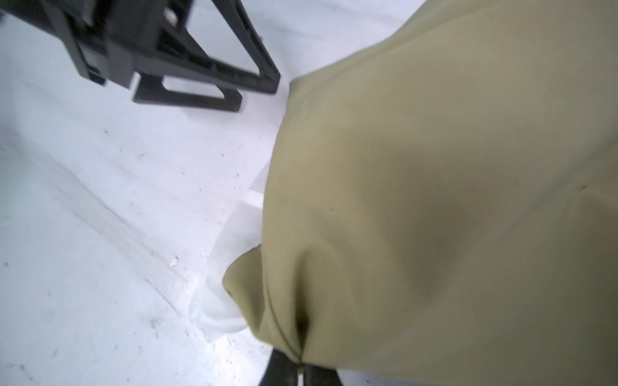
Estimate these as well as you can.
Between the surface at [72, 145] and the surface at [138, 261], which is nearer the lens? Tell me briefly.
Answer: Should be the surface at [138, 261].
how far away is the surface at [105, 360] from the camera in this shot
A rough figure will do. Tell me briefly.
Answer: Depth: 14 cm.
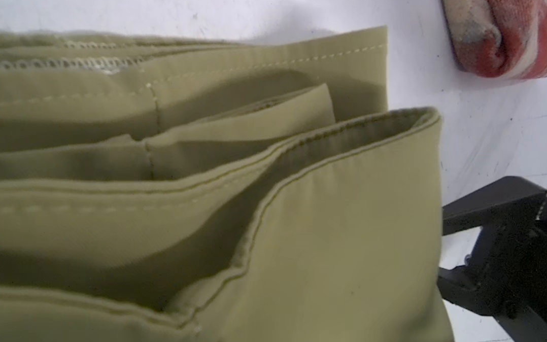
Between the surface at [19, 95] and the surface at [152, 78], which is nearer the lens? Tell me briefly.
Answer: Should be the surface at [19, 95].
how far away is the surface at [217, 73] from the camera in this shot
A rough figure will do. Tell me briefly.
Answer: Depth: 11 cm.
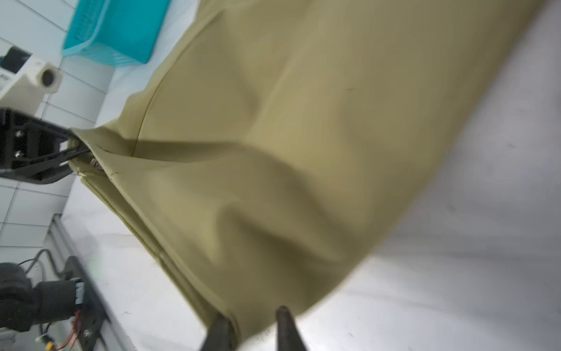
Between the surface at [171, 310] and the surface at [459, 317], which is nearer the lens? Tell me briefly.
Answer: Should be the surface at [459, 317].
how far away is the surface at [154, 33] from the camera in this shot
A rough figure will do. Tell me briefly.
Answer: Depth: 47 cm.
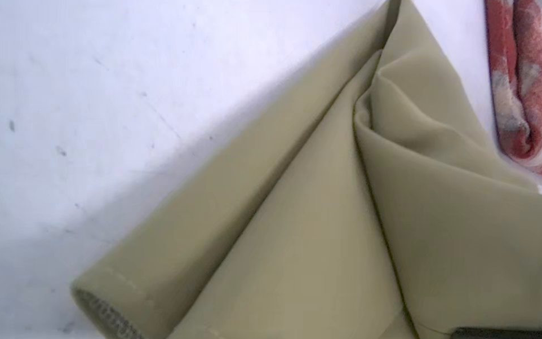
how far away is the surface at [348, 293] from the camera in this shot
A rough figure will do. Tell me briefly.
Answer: Depth: 14 cm.
